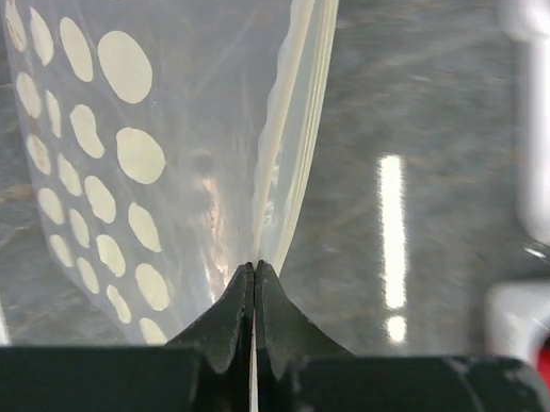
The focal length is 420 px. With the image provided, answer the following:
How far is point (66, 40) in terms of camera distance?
0.311 m

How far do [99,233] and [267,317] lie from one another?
0.907ft

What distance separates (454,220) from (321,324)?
14.9 cm

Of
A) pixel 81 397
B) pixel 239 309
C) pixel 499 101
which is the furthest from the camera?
pixel 499 101

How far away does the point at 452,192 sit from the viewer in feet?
1.183

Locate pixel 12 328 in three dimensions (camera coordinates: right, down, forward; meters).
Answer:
(-0.241, 0.112, 0.368)

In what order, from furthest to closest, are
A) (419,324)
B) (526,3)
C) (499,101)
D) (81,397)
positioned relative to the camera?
(419,324) → (499,101) → (526,3) → (81,397)

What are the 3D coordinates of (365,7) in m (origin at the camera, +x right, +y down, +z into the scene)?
(0.069, -0.152, 0.326)

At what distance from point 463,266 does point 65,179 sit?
0.349 meters

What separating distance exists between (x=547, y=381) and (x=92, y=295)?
38.0 cm

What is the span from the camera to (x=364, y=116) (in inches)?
13.53

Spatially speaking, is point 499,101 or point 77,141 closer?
point 77,141

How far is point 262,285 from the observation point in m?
0.121

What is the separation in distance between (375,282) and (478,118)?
162 millimetres

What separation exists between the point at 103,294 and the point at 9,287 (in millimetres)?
90

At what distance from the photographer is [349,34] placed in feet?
1.081

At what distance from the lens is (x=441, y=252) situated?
0.372m

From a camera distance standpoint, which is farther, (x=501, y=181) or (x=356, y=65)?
(x=501, y=181)

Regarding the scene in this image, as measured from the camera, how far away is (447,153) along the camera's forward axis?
353mm

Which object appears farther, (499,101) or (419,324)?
(419,324)

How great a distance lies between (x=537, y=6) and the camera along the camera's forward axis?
1.001 ft

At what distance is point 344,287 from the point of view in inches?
14.75

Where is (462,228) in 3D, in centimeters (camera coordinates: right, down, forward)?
(16.3, 2.0, 36.8)
